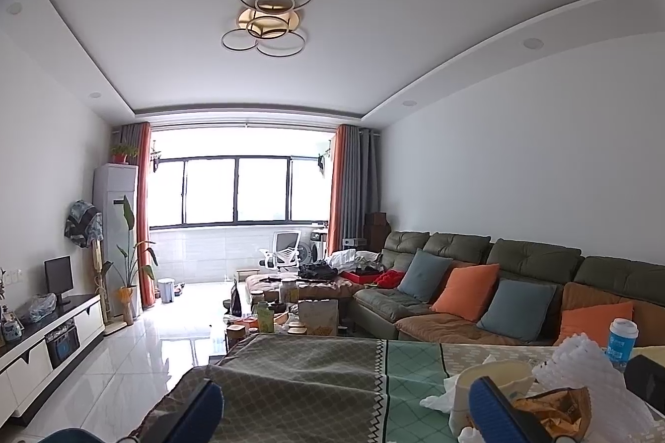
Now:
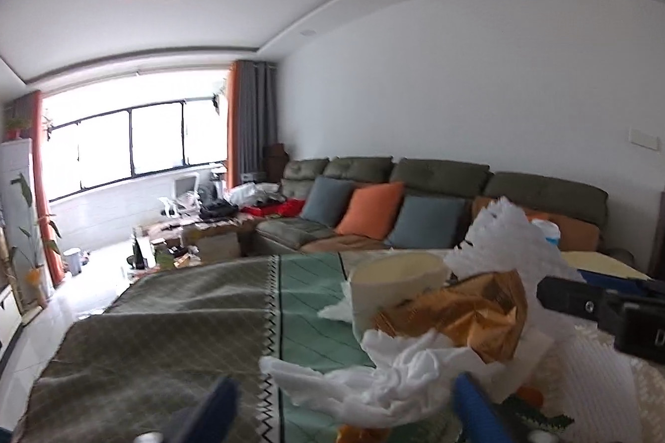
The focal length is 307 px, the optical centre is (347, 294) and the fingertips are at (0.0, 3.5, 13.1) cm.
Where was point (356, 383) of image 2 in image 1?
out of view
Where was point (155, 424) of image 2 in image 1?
out of view
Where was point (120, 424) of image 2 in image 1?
out of view
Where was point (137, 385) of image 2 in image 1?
[255, 438]
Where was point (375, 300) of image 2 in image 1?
[471, 404]
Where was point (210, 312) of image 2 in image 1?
[326, 387]
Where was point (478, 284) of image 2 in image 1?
[555, 397]
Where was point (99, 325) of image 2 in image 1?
[217, 378]
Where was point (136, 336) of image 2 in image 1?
[253, 395]
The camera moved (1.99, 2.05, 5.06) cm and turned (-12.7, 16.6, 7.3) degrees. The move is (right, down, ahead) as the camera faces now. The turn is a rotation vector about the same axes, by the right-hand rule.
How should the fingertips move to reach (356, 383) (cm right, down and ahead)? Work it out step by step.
Match in image 1: out of view, so can't triangulate
Estimated depth ≈ 13.4 cm
Right of the camera = (x − centre x) × depth / focal length = (356 − 347) × 13.4 / 307 = 0.4 cm
Down from the camera = (y − centre y) × depth / focal length = (383 − 294) × 13.4 / 307 = 3.9 cm
Offset = (right, down, depth) − fingertips = (0.4, 3.9, 13.4) − (0.0, 3.5, 13.1) = (0.4, 0.4, 0.3) cm
If I closed now, would that point be between the fingertips? yes
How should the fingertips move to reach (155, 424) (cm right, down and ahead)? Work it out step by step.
Match in image 1: out of view, so can't triangulate
Estimated depth ≈ 15.1 cm
Right of the camera ≈ -12.0 cm
Down from the camera ≈ 8.1 cm
Offset = (right, down, depth) − fingertips = (-12.0, 8.1, 15.1) − (0.0, 3.5, 13.1) = (-12.0, 4.6, 2.0) cm
If I closed now, would that point be between the fingertips? no
